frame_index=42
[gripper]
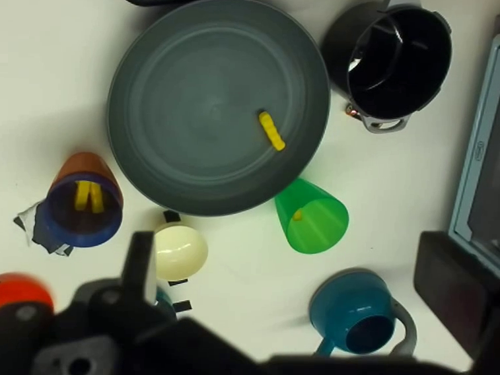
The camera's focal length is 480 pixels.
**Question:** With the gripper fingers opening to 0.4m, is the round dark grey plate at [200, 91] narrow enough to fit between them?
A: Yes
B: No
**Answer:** A

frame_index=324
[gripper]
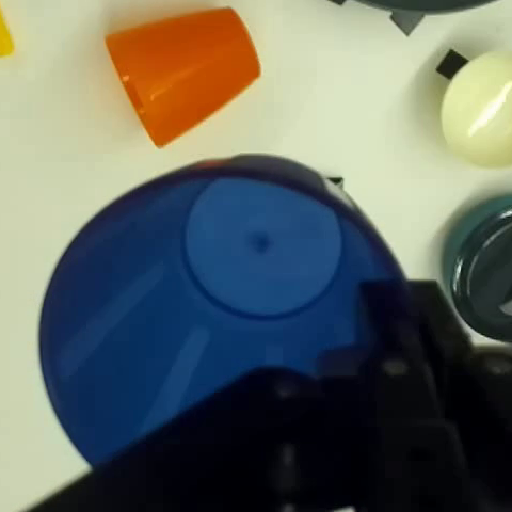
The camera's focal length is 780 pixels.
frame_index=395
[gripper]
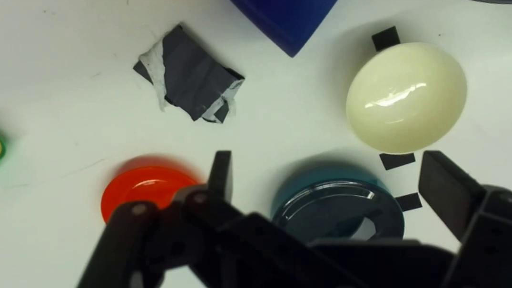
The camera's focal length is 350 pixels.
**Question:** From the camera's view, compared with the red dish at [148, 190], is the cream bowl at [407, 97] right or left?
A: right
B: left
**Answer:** A

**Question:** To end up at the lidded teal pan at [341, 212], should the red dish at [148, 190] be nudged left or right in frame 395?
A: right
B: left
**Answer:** A

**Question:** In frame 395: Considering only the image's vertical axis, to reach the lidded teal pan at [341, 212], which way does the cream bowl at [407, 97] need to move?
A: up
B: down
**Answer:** B

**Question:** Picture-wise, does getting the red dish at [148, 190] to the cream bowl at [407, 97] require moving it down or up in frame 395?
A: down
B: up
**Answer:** B

